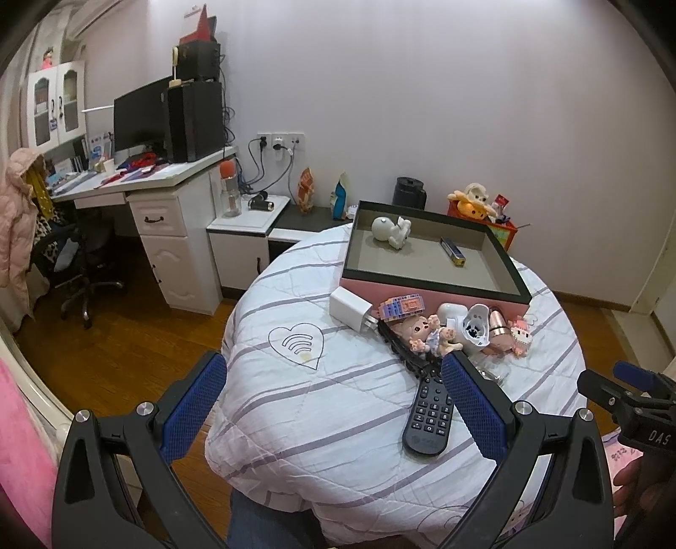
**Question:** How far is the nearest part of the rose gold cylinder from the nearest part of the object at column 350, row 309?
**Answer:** 0.145 m

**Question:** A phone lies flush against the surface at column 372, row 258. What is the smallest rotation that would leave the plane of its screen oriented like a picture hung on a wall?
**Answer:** 89 degrees

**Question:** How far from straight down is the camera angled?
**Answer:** 52 degrees

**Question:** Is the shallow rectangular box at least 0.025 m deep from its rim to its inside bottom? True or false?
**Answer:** True

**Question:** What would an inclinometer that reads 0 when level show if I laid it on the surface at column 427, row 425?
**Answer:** 3 degrees

